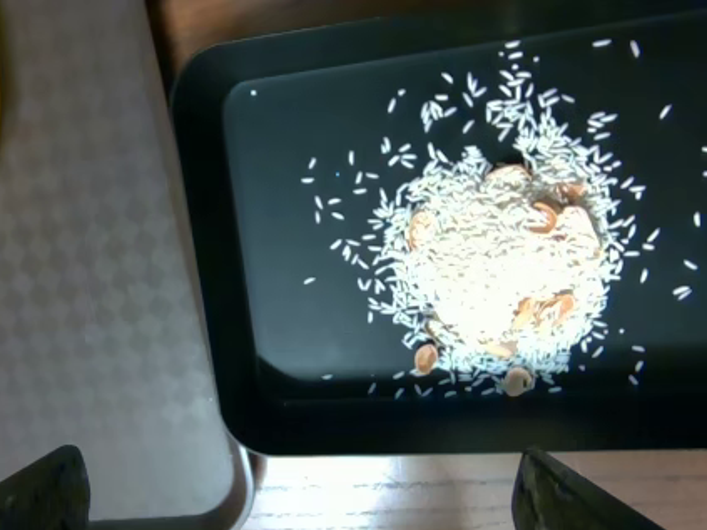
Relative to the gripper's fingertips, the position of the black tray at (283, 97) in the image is higher.
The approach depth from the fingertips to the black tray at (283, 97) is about 20 centimeters.
